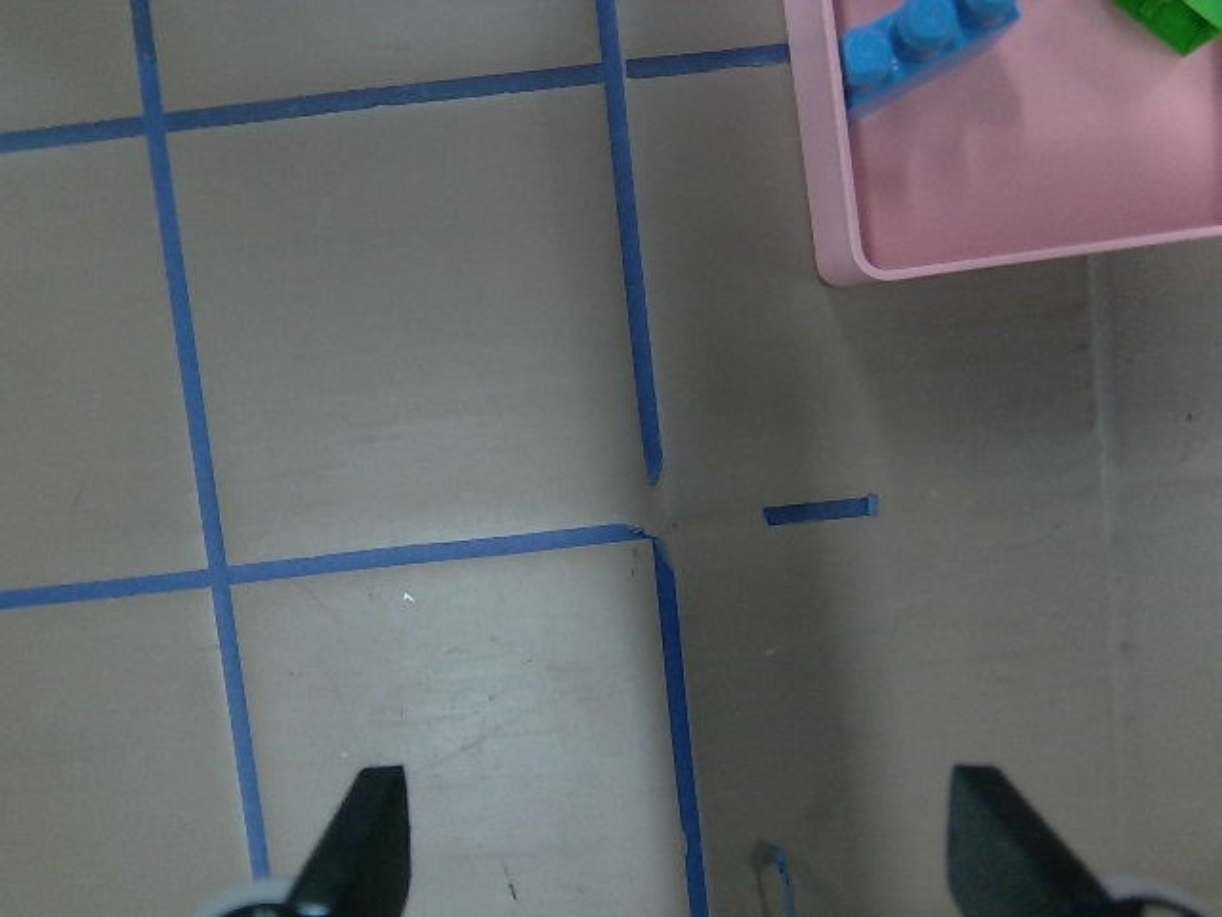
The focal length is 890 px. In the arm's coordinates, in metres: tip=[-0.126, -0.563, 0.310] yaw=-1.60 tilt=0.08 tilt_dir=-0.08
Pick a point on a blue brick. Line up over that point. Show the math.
Blue brick: pixel (923, 39)
Where the gripper would land: (642, 549)
Error right in the image ≈ 0.130 m
Error up in the image ≈ 0.237 m
Image right, in the arm's axes = (cos(yaw), sin(yaw)) = (cos(-1.60), sin(-1.60)) = (-0.029, -1.000)
Image up, in the arm's axes = (-sin(yaw), cos(yaw)) = (1.000, -0.029)
Move = error right × image right + error up × image up = 0.130 × (-0.029, -1.000) + 0.237 × (1.000, -0.029) = (0.233, -0.137) m
Target = tip + move = (-0.126, -0.563) + (0.233, -0.137) = (0.107, -0.700) m
Length of the move = √(0.233² + (-0.137)²) = 0.270 m
Lined up before the move (within 0.02 m)? 0.270 ≥ 0.02, so no
